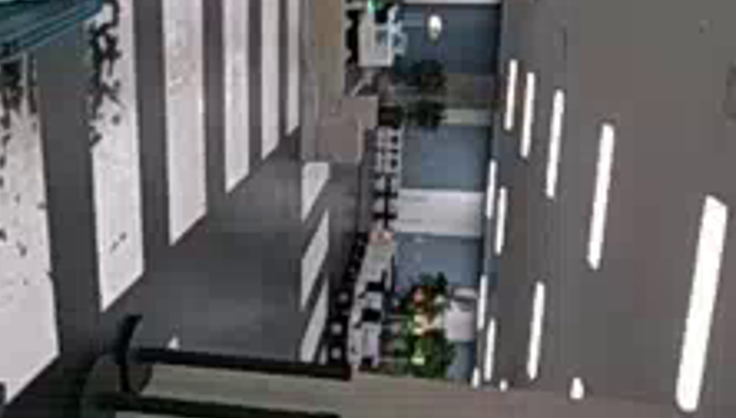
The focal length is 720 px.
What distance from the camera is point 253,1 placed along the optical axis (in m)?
4.503

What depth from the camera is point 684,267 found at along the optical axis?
453.5 cm

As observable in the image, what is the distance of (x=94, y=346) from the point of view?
250.2 cm

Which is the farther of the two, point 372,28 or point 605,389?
point 372,28

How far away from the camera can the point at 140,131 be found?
2783 mm

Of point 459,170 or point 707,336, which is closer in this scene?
point 707,336

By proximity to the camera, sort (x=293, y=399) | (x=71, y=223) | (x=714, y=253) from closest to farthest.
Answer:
(x=71, y=223) → (x=293, y=399) → (x=714, y=253)

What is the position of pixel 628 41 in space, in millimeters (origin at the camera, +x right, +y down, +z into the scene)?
(2027, -1333, 5915)

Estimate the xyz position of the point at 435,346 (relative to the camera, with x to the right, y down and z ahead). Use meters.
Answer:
(0.932, 1.975, 10.688)

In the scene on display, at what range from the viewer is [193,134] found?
3.456 metres

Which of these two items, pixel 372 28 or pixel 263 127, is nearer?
pixel 263 127

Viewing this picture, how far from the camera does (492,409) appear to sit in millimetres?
3020

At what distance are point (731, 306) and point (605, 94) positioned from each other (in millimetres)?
3131

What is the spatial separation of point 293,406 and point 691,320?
2.491 m

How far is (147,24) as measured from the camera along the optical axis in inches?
109.67

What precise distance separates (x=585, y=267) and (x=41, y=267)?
5.724 m

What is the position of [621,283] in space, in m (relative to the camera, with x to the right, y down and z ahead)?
(1.895, 0.559, 5.778)

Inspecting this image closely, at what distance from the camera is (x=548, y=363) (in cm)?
822.5

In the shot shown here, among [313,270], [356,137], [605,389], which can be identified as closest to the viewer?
[605,389]

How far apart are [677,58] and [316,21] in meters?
3.292

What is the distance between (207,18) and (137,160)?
1089mm

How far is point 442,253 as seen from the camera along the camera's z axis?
13.508 m

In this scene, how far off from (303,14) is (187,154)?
3231mm
